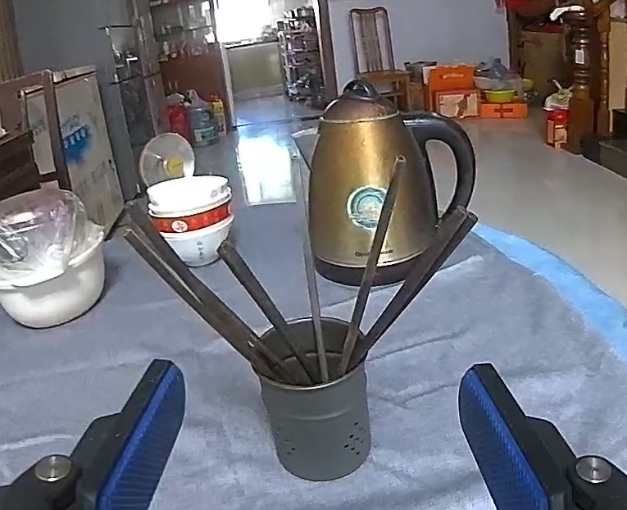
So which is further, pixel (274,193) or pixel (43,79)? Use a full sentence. Checking pixel (274,193) against pixel (43,79), the farther from the camera turns out to be pixel (274,193).
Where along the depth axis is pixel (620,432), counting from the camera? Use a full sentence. Seen from the camera, pixel (620,432) lies at a depth of 33 centimeters.
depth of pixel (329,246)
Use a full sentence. The depth of pixel (329,246) is 61 centimeters.
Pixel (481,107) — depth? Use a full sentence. The depth of pixel (481,107) is 410 centimeters.
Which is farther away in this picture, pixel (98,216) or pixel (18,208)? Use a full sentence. In terms of distance to the camera, between pixel (98,216) and pixel (18,208) the larger belongs to pixel (98,216).
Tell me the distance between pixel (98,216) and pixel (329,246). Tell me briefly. Straight-line distance, pixel (98,216) to pixel (329,246): 205 centimeters.
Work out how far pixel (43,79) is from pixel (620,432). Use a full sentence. The distance of pixel (43,79) from pixel (620,432) is about 182 centimeters.
